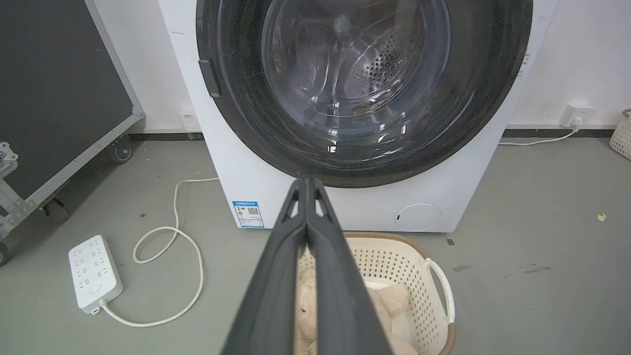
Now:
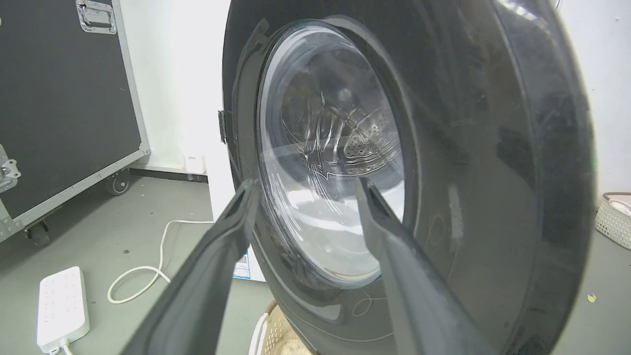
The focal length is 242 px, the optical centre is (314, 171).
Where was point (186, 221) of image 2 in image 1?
[195, 180]
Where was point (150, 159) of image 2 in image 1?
[146, 122]
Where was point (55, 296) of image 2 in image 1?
[85, 263]
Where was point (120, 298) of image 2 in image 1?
[145, 258]
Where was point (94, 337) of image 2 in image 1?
[129, 295]
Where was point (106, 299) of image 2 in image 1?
[133, 260]
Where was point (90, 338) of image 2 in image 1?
[125, 296]
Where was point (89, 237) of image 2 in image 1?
[104, 207]
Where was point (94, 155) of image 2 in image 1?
[87, 126]
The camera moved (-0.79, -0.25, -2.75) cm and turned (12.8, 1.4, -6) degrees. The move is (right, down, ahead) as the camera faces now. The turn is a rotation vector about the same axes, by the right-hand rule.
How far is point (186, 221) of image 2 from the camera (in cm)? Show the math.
Same point in image 1: (195, 180)
Lens distortion: small
Without the rotation = (195, 180) rotated by (-12.8, -1.4, 6) degrees = (181, 222)
Disparity in x = 181 − 186 = -5 px, too small to triangulate
Depth by eye ≈ 94.3 cm
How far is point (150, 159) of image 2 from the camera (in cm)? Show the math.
Same point in image 1: (146, 122)
Lens distortion: small
Without the rotation = (146, 122) rotated by (-12.8, -1.4, 6) degrees = (145, 159)
Disparity in x = 145 − 150 = -5 px, too small to triangulate
Depth by eye ≈ 120.3 cm
